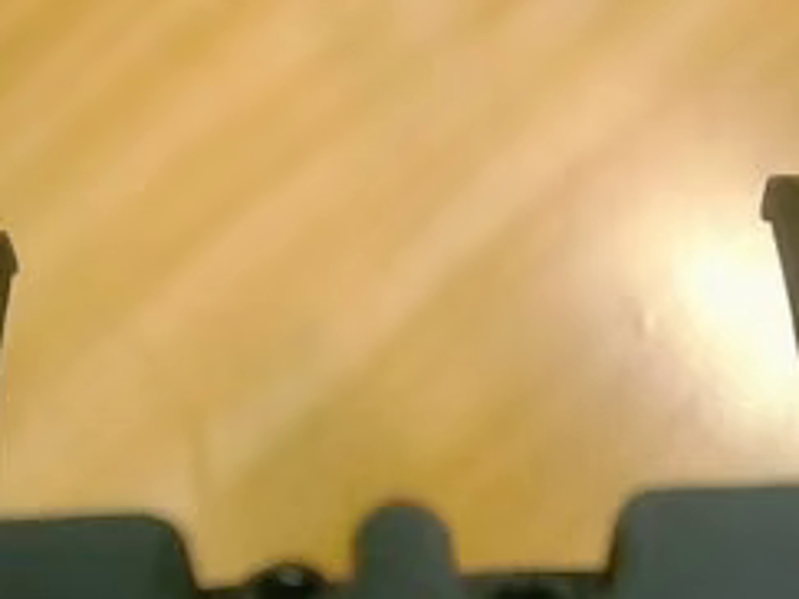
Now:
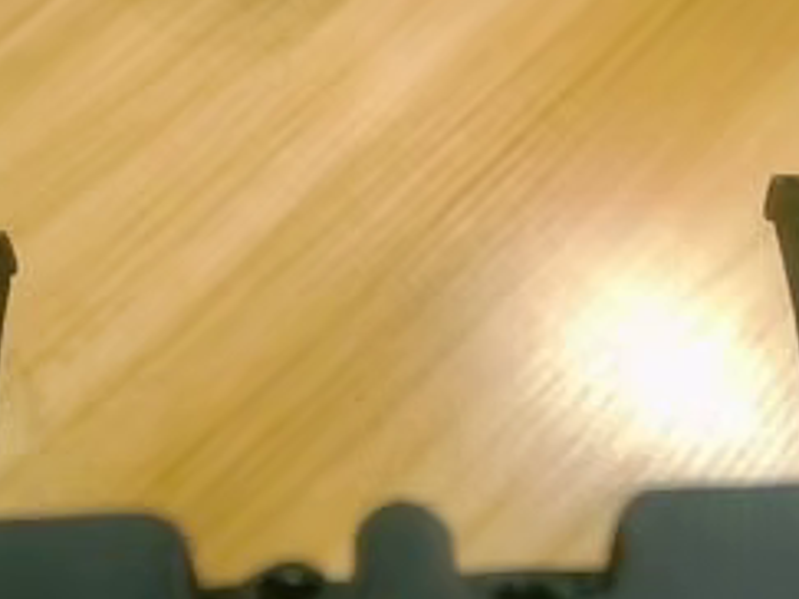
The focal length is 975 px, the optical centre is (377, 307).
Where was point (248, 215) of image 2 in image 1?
[448, 226]
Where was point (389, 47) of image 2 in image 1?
[625, 15]
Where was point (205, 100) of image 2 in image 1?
[399, 80]
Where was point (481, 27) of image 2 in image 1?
out of view
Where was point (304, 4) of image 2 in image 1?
out of view
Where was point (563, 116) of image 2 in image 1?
out of view
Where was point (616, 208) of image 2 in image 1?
out of view
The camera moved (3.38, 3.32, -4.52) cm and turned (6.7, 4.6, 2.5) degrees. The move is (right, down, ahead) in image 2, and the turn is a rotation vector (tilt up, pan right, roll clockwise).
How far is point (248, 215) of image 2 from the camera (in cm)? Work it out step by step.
Match in image 1: (448, 226)
Lens distortion: small
Corrected for the turn = (448, 226) rotated by (-6.7, -4.6, -2.5) degrees = (368, 339)
Disparity in y = 339 - 215 = 124 px
Pixels from centre = 339 - 307 = 32 px
Depth = (focal length × move down - pixels from centre × move ahead) / disparity = (975 × 3.32 - 32 × (-4.52)) / 124 = (3237 - (-144.64)) / 124 = 3381.64 / 124 = 27.3 cm
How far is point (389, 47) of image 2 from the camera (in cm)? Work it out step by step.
Match in image 1: (625, 15)
Lens distortion: small
Corrected for the turn = (625, 15) rotated by (-6.7, -4.6, -2.5) degrees = (528, 131)
Disparity in x = 528 - 389 = 139 px
Pixels from centre = 528 - 377 = 151 px
Depth = (focal length × move right - pixels from centre × move ahead) / disparity = (975 × 3.38 - 151 × (-4.52)) / 139 = (3295.5 - (-682.52)) / 139 = 3978.02 / 139 = 28.6 cm
